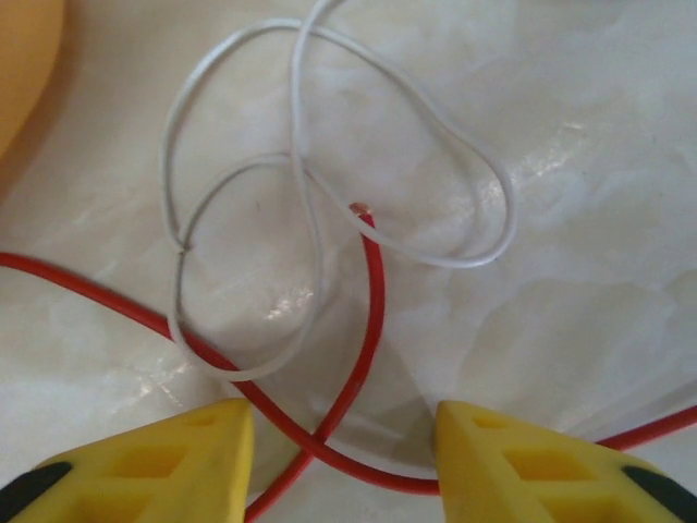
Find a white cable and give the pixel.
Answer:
(295,120)

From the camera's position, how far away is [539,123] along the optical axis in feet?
0.290

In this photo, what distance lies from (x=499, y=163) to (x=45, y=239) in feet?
0.330

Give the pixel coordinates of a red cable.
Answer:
[378, 294]

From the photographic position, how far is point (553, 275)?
0.090m

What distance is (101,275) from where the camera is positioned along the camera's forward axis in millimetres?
95

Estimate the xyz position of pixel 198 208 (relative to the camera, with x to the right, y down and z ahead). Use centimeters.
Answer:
(-3.1, -1.2, 9.3)

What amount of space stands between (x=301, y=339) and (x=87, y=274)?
50 millimetres

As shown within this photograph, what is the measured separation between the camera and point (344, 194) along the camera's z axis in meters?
0.091

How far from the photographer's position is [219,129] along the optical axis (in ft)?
0.300

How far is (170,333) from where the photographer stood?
9.4cm

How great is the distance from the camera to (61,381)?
0.097 metres

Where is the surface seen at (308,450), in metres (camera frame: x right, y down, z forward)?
(-0.007, 0.040, 0.093)

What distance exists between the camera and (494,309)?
91mm

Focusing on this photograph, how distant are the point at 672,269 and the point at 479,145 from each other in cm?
4.8

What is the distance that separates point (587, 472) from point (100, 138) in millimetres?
111
